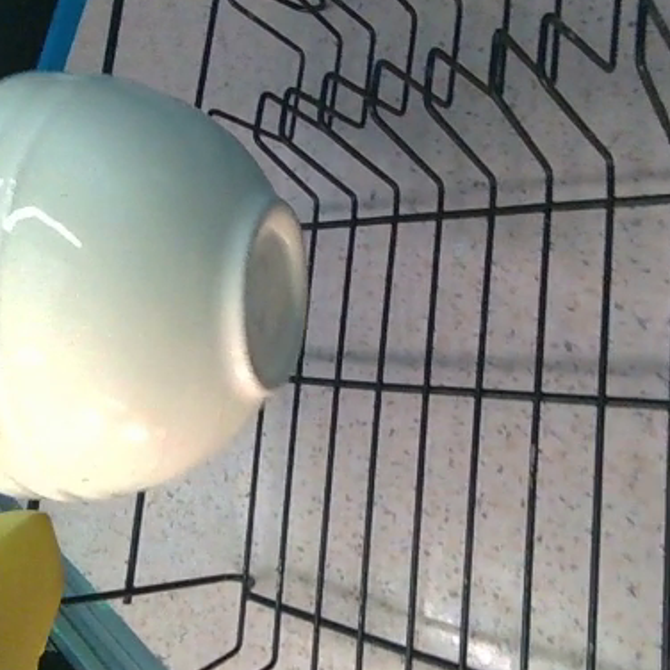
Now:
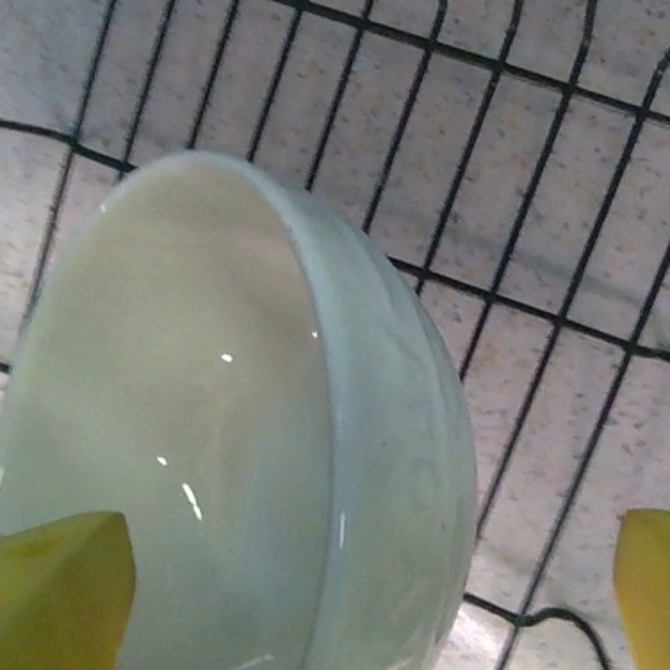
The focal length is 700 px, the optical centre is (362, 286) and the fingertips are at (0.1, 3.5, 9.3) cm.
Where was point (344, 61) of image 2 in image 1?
[435, 249]
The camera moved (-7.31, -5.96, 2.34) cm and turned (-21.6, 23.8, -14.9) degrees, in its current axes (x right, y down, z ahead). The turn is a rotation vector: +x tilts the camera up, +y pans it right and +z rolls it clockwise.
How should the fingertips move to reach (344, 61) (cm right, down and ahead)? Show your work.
In image 1: (435, 249)
Lens distortion: small
Without the rotation = (435, 249) rotated by (21.6, -23.8, 14.9) degrees = (176, -62)
Disparity in x = 176 - 344 = -168 px
Pixels from centre = 176 - 362 = -186 px
Depth = (focal length * move right - pixels from centre * move ahead) / disparity = (700 * (-7.31) - (-186) * 2.34) / (-168) = (-5117 - (-435.24)) / (-168) = -4681.76 / (-168) = 27.9 cm
Right of the camera = (x - centre x) * depth / focal length = (344 - 362) * 27.9 / 700 = -0.7 cm
Down from the camera = (y - centre y) * depth / focal length = (61 - 286) * 27.9 / 700 = -9.0 cm
From the fingertips = (right, down, depth) - fingertips = (-0.7, -9.0, 27.9) - (0.1, 3.5, 9.3) = (-0.8, -12.5, 18.6) cm
Between the fingers? no
